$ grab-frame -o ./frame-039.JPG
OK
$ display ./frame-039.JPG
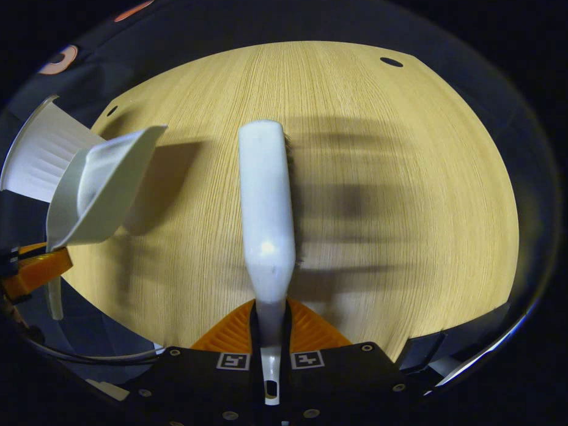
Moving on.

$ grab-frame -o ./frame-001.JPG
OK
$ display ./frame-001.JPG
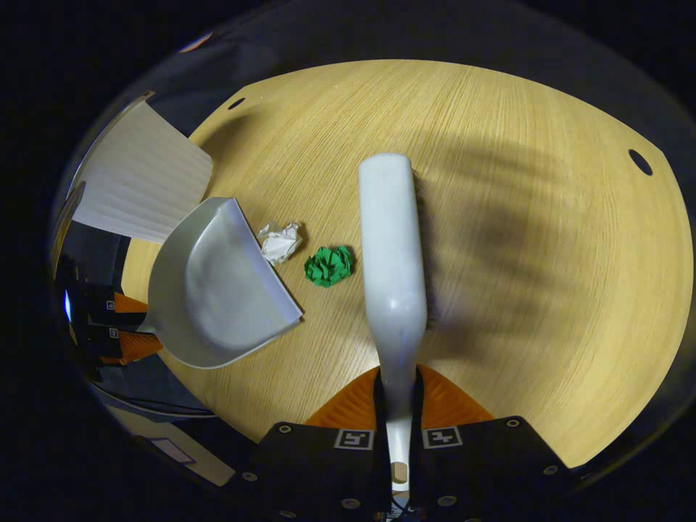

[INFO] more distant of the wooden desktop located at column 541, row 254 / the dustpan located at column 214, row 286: The dustpan.
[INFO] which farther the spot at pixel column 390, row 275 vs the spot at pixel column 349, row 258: The spot at pixel column 349, row 258.
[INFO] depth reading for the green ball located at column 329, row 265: 8 in.
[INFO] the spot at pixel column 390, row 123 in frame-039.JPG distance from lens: 7 in.
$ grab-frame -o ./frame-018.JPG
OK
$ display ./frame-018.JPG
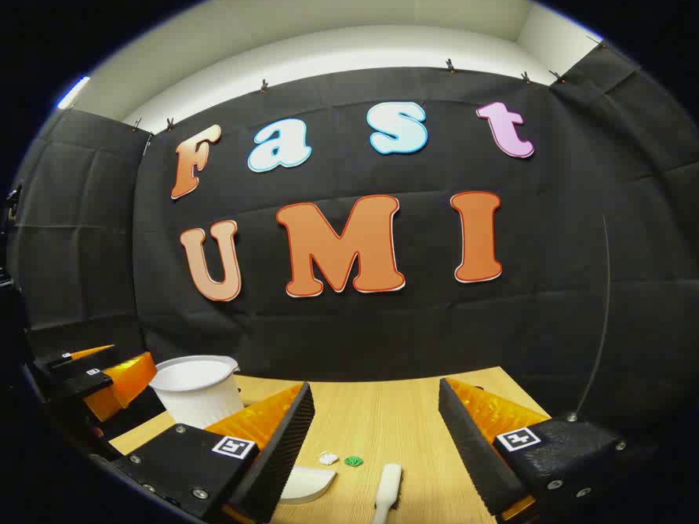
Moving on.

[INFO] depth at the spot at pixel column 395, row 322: 31 in.
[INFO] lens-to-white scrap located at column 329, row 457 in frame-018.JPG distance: 16 in.
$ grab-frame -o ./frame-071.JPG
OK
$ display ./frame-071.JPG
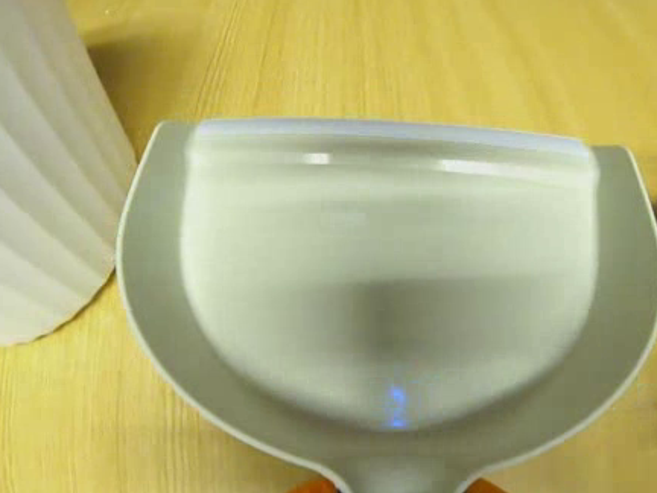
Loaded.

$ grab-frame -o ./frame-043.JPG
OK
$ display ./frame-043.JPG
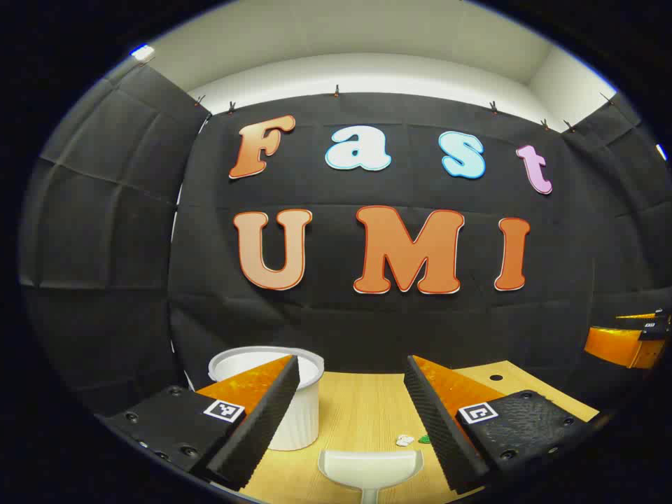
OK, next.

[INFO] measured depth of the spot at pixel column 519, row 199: 19 in.
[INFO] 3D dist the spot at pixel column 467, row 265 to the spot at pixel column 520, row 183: 14 in.
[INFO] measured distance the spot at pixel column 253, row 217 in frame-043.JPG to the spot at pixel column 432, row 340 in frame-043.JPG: 24 in.
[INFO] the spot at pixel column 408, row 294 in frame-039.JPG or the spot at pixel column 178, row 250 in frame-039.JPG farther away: The spot at pixel column 178, row 250 in frame-039.JPG.
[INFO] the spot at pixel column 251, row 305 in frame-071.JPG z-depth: 6 in.
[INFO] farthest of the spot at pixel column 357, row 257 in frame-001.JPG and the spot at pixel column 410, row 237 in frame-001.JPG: The spot at pixel column 357, row 257 in frame-001.JPG.
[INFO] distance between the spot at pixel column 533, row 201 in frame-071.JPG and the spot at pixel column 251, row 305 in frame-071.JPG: 4 in.
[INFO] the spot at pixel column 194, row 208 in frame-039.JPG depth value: 8 in.
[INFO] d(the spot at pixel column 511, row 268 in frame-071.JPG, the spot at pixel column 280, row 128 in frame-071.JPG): 4 in.
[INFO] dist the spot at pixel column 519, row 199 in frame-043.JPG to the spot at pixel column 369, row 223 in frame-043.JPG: 19 in.
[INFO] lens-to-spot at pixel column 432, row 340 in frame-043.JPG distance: 20 in.
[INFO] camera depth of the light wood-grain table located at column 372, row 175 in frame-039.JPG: 7 in.
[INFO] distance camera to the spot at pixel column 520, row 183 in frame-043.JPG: 19 in.
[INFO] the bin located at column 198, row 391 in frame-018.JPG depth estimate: 15 in.
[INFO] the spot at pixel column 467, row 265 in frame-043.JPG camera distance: 19 in.
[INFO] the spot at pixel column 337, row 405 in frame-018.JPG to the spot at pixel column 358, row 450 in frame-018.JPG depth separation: 9 in.
